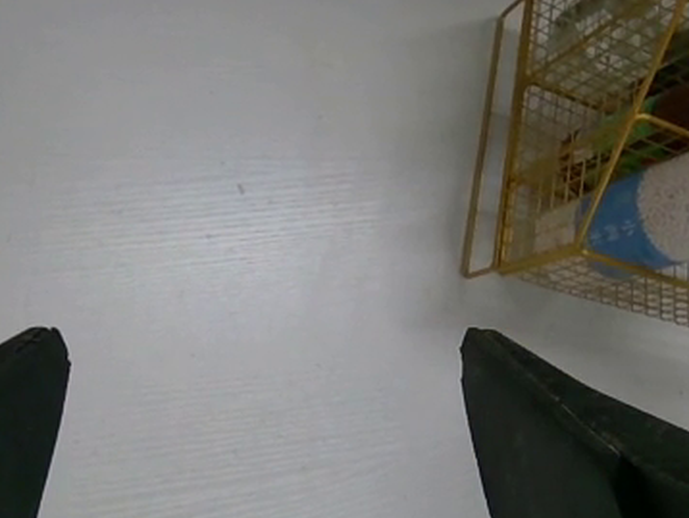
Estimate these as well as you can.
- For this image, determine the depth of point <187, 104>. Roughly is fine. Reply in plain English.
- 47 cm, roughly.
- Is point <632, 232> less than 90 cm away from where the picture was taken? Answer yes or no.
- yes
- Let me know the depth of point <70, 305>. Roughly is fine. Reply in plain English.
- Approximately 42 cm.
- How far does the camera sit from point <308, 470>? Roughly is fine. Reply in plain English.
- 46 cm from the camera.
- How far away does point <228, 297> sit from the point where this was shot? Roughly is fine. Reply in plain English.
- About 46 cm from the camera.
